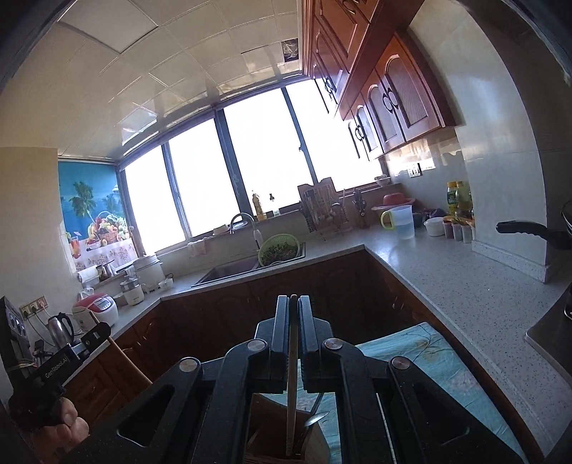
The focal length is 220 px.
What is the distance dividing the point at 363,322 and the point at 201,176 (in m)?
1.881

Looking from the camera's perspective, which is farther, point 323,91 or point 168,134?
point 168,134

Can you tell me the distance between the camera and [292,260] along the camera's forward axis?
4.239ft

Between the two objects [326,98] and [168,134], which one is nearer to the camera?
[326,98]

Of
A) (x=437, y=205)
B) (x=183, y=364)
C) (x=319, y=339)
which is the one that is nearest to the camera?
(x=183, y=364)

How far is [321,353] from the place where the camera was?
75 mm

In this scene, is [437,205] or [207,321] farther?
[207,321]

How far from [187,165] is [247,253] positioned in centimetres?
108.6

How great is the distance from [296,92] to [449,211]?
5.890 ft

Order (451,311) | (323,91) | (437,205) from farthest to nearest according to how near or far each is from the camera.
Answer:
(323,91) → (437,205) → (451,311)

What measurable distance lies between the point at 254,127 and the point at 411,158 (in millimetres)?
1422

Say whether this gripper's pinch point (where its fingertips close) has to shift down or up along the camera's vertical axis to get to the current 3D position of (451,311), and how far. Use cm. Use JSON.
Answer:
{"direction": "down", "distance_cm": 11.7}

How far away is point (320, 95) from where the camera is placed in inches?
66.41

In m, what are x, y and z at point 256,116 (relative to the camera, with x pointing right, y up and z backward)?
(-0.331, 1.240, -1.857)

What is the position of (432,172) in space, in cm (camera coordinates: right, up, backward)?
(90.3, 46.0, -113.5)

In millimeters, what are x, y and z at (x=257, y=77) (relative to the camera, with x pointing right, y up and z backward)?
(-302, 1552, -1602)

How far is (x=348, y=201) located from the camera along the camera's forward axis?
1.682 meters

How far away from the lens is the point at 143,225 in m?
1.981

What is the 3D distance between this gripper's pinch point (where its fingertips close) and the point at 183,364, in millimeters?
78

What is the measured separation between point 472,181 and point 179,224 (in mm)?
2269

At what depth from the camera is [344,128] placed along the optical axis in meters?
1.876

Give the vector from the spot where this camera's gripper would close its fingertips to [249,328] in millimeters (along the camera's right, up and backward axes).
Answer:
(-267, -514, -1207)

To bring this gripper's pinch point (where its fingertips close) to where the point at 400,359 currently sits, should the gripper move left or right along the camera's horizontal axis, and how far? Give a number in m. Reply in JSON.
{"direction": "right", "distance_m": 0.039}

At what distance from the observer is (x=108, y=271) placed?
135.5 cm

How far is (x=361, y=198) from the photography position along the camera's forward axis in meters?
1.638

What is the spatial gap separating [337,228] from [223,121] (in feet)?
4.879

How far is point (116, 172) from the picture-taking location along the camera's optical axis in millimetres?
1770
